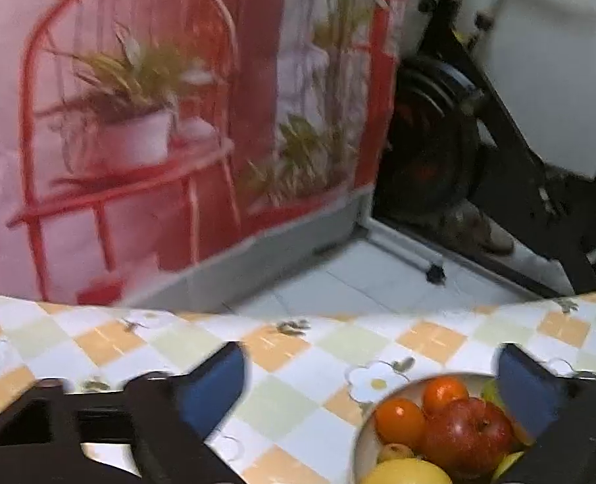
> So which is further, the surface at 243,452 or the surface at 579,464?
surface at 243,452
> How much is the distance from the surface at 579,464 to the surface at 371,327 in centimeters? Just the number.
43.4
> How far does the camera sit from the surface at 577,267 in centimeters? Just the number.
115.2
> What's the distance from my viewpoint to the surface at 110,302 in centimeters? Just the number.
90.0
> Work out how far the surface at 333,100 is from the camera's viewpoint. Use centimeters. Just the number.
111.8
> Please estimate how far the surface at 214,294 lies from the surface at 333,100. Use centimeters. Just the number.
52.6
> distance from camera to the surface at 371,327 in centimeters? Just the number.
49.1
